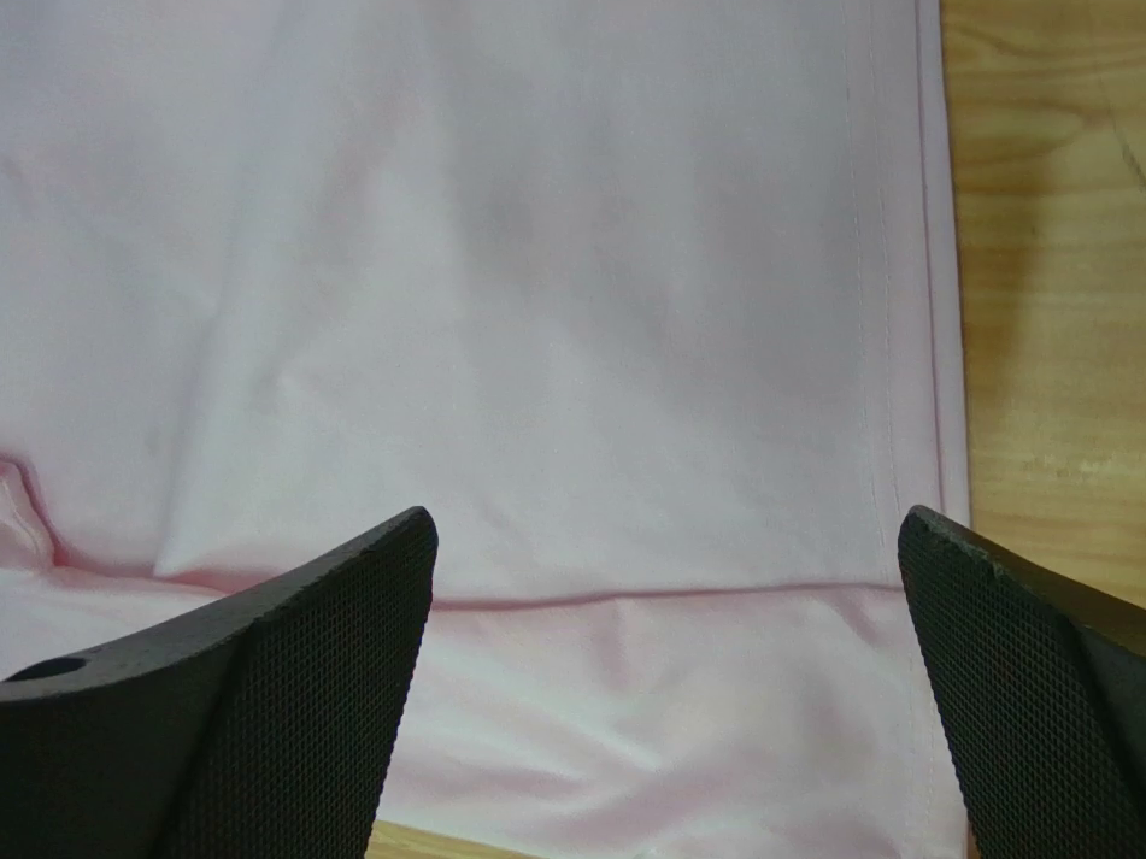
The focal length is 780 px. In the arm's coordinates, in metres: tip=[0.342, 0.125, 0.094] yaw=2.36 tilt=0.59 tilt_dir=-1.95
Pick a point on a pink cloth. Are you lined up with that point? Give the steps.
Pink cloth: pixel (483, 254)
Going straight down, the gripper lands at: (747, 390)
Offset right in the picture ≈ -0.079 m
Offset up in the picture ≈ 0.037 m
Picture right, in the arm's axes = (cos(yaw), sin(yaw)) = (cos(2.36), sin(2.36)) = (-0.710, 0.704)
Picture up, in the arm's axes = (-sin(yaw), cos(yaw)) = (-0.704, -0.710)
Move = offset right × picture right + offset up × picture up = -0.079 × (-0.710, 0.704) + 0.037 × (-0.704, -0.710) = (0.030, -0.082) m
New position = tip + move = (0.342, 0.125) + (0.030, -0.082) = (0.372, 0.043) m
Distance to move = √(0.030² + (-0.082)²) = 0.087 m
Lined up (within 0.02 m)? 0.087 ≥ 0.02, so no
